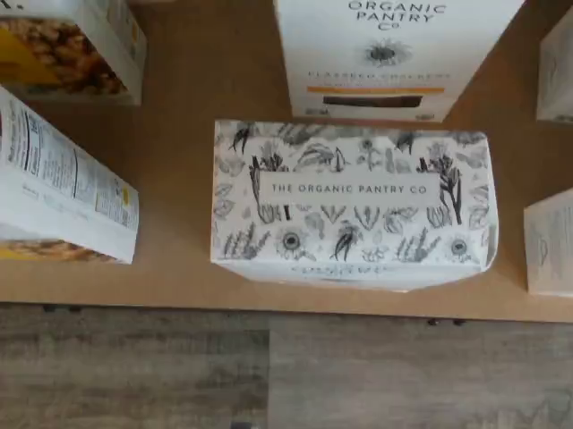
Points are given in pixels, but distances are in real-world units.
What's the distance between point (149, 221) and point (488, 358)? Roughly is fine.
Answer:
The distance is about 12 inches.
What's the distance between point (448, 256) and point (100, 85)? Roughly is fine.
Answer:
The distance is about 11 inches.
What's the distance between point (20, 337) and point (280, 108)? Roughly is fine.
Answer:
The distance is about 12 inches.
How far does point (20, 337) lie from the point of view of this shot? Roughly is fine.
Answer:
It's about 19 inches away.
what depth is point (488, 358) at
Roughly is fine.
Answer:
18 inches or so.
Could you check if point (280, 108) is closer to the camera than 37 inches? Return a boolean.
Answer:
True
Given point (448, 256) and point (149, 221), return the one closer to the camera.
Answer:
Point (448, 256), it seems.
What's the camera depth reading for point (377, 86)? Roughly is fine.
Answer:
Approximately 14 inches.
